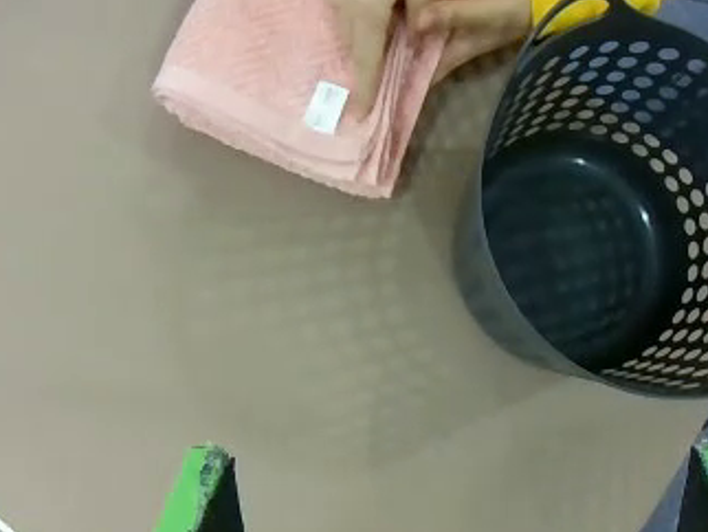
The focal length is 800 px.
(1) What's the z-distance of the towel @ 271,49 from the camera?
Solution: 60.4 cm
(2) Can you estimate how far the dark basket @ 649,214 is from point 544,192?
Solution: 9.4 cm
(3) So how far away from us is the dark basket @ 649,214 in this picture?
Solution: 64.4 cm
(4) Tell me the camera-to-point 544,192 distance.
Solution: 65.4 cm
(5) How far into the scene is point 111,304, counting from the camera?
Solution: 61.7 cm
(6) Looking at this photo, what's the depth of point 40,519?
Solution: 58.5 cm
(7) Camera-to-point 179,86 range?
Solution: 58.9 cm
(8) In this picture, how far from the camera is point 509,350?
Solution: 62.3 cm
